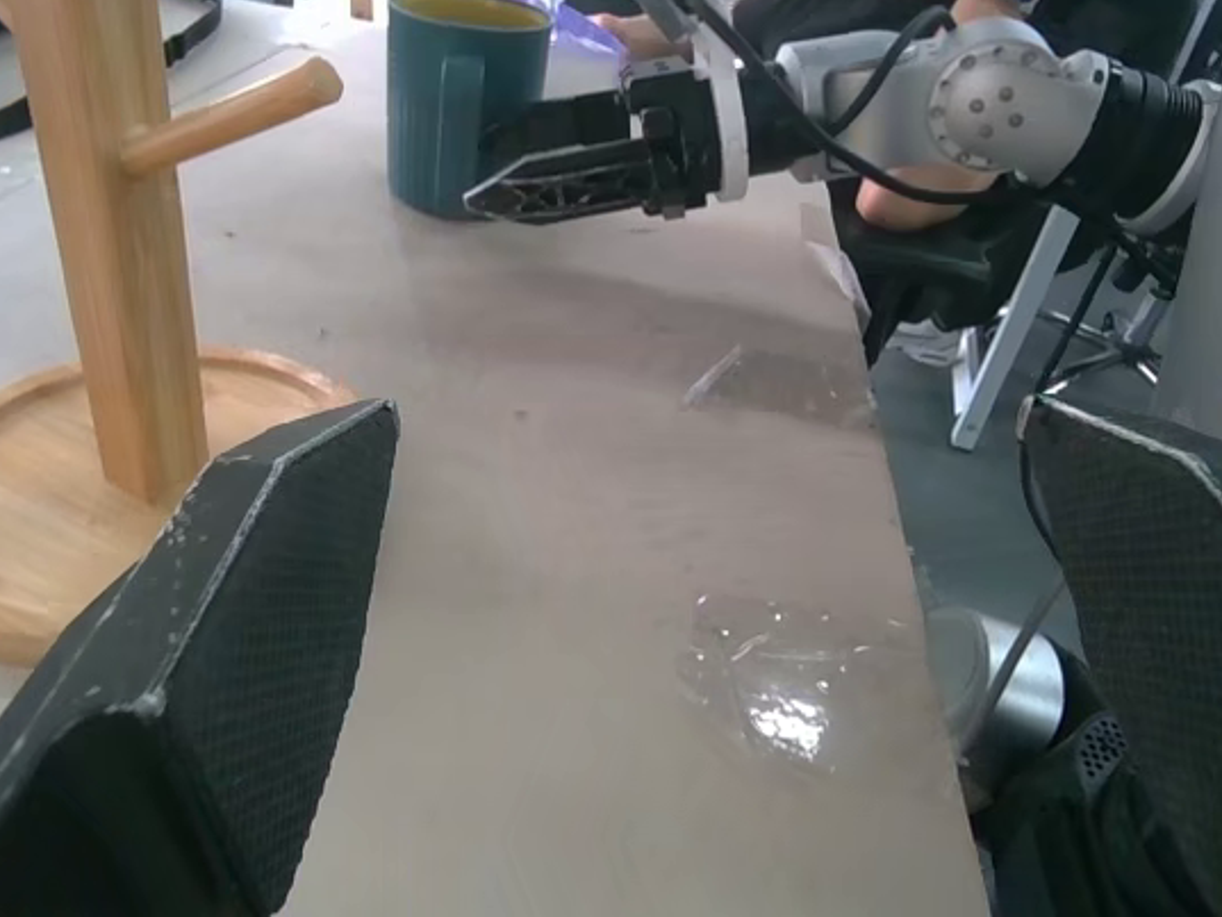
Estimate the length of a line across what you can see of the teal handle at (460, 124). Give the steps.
Physical span ~ 7.2 cm
Endpoints: (455, 210), (464, 58)
Span in pixels = sqrt((464 - 455)**2 + (210 - 58)**2) = 152 px
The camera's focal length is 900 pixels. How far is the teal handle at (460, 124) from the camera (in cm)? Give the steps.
Distance from the camera = focal length * physical span / span in pixels = 900 * 7.2 / 152 = 42.6 cm
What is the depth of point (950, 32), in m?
0.367
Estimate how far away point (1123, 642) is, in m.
0.078
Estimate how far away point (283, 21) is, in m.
0.693
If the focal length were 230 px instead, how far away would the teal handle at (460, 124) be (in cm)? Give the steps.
Distance from the camera = focal length * physical span / span in pixels = 230 * 7.2 / 152 = 10.9 cm
